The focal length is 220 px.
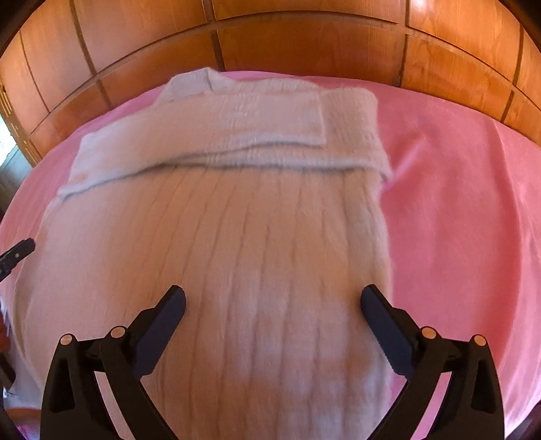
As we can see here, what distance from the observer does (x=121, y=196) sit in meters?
0.184

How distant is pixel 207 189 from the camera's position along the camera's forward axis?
17.3 cm

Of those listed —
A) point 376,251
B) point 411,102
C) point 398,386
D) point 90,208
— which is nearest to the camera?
point 398,386

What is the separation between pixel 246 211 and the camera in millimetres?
157

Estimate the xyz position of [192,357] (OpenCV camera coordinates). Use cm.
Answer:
(-4.6, 8.0, 10.2)

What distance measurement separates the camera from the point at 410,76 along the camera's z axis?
322mm

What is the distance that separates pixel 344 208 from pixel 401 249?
5.2 cm

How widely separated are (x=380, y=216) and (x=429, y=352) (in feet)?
0.342

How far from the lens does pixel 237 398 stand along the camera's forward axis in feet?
0.285

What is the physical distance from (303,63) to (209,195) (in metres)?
0.380

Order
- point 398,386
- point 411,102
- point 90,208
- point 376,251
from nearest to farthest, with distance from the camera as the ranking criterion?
1. point 398,386
2. point 376,251
3. point 90,208
4. point 411,102

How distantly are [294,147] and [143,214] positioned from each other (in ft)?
0.480

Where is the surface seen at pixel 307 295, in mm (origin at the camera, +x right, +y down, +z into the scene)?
(22, 44, 119)

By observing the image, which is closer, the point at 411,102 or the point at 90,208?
the point at 90,208

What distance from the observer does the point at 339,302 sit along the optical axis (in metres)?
0.114

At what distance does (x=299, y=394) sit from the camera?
0.086m

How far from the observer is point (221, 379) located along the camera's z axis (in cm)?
9.4

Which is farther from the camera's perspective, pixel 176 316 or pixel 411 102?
pixel 411 102

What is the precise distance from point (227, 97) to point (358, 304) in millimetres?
253

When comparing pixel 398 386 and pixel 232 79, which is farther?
pixel 232 79

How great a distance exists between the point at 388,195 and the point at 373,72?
37.4cm

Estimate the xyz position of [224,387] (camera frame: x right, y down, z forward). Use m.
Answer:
(-0.026, 0.093, 0.091)

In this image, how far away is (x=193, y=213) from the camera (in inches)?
6.34
